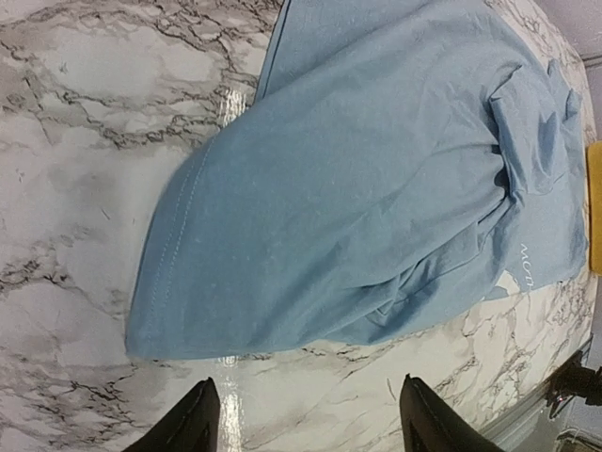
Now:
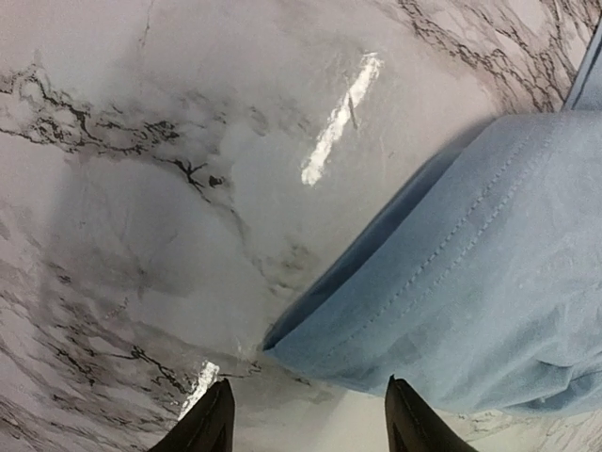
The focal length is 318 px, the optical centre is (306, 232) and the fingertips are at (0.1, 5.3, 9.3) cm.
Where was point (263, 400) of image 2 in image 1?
[152, 387]
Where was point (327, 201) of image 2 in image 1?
[114, 261]
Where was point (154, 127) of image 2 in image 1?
[28, 265]
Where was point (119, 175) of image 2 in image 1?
[24, 294]
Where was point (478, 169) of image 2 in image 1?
[169, 205]
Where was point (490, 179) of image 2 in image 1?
[175, 206]
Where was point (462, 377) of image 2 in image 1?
[258, 326]
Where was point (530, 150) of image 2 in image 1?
[194, 173]
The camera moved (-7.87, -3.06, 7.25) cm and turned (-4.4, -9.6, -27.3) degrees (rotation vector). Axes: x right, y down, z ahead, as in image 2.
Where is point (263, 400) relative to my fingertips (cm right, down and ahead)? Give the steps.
In image 1: (152, 387)
Lens distortion: significant, but it mostly cancels in the depth
With the camera's turn undone = (152, 387) rotated by (4.4, 9.6, 27.3) degrees = (173, 282)
Parallax in y = 282 − 400 = -118 px
Pixels from centre = 282 − 232 = 50 px
Depth = (focal length × move down − pixels from centre × move ahead) ÷ parallax = (318 × (-3.06) − 50 × 7.25) ÷ (-118) = (-973.08 − 362.5) ÷ (-118) = -1335.58 ÷ (-118) = 11.3 cm
Right of the camera ≈ -1.7 cm
Down from the camera ≈ 6.6 cm
Offset = (right, down, depth) − fingertips = (-1.7, 6.6, 11.3) − (0.1, 5.3, 9.3) = (-1.8, 1.3, 2.0) cm
Would the fingertips close on that exact spot? no
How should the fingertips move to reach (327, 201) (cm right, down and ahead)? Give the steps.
In image 1: (114, 261)
Lens distortion: too large to triangulate
Depth ≈ 9.4 cm
Right of the camera = (x − centre x) × depth ÷ focal length = (327 − 306) × 9.4 ÷ 318 = 0.6 cm
Down from the camera = (y − centre y) × depth ÷ focal length = (201 − 232) × 9.4 ÷ 318 = -0.9 cm
Offset = (right, down, depth) − fingertips = (0.6, -0.9, 9.4) − (0.1, 5.3, 9.3) = (0.5, -6.2, 0.1) cm
Would the fingertips close on that exact spot? no
